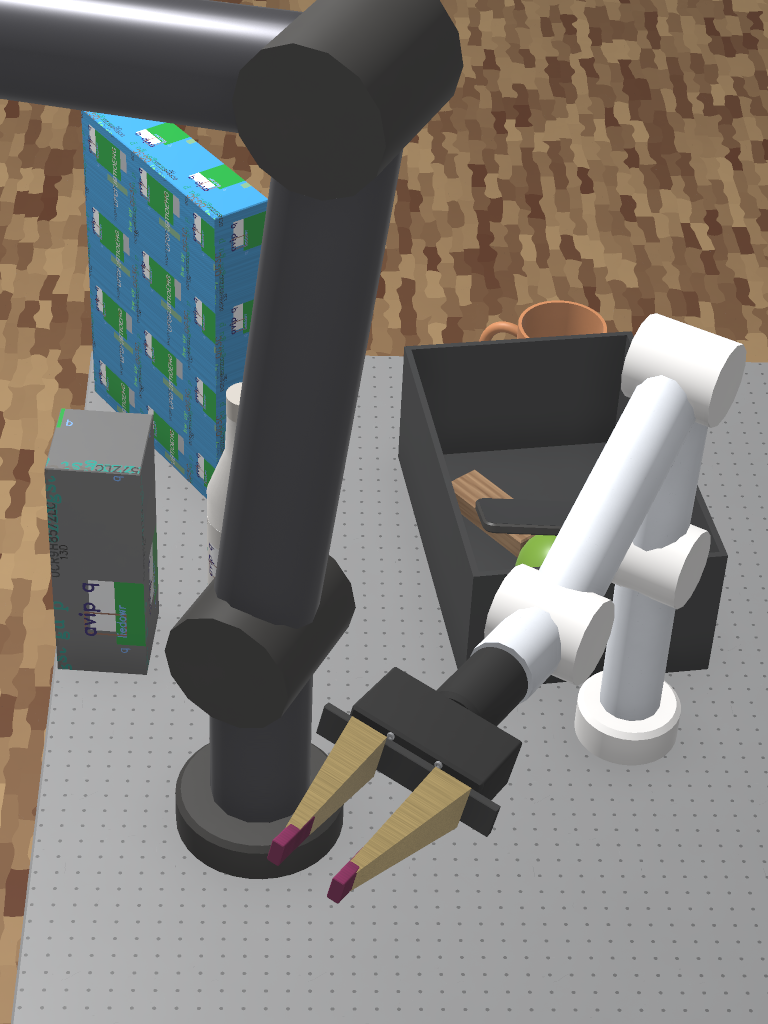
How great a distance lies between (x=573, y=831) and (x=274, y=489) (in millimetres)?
417

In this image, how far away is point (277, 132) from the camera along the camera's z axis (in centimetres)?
128.5

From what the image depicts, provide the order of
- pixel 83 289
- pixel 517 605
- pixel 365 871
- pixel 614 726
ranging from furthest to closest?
pixel 83 289, pixel 614 726, pixel 517 605, pixel 365 871

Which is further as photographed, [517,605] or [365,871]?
[517,605]

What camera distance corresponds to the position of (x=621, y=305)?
3671 mm

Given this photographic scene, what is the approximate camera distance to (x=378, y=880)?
1684 mm

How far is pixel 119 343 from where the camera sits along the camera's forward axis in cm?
203.9

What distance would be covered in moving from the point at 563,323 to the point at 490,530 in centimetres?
32.8

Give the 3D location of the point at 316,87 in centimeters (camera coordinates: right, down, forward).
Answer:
(-3.6, -22.9, 125.6)

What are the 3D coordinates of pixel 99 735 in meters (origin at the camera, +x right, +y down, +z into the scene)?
(-0.218, 0.171, 1.785)

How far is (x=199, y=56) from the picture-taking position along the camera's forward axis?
1300 mm

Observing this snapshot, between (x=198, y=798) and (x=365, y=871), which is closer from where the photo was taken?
(x=365, y=871)

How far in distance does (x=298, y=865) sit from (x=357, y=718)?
30.7 cm

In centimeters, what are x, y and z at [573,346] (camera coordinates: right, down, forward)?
(16.4, -14.3, 201.3)

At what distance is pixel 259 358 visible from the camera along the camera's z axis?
1416 millimetres

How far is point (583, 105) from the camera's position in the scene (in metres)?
4.151

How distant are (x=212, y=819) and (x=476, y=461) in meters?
0.510

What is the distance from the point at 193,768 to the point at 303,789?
89 millimetres

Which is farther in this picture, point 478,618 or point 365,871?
point 478,618

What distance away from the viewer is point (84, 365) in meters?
3.492

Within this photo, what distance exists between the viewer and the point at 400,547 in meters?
1.970

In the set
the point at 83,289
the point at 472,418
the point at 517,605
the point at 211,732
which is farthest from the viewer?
the point at 83,289

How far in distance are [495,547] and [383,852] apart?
0.675m
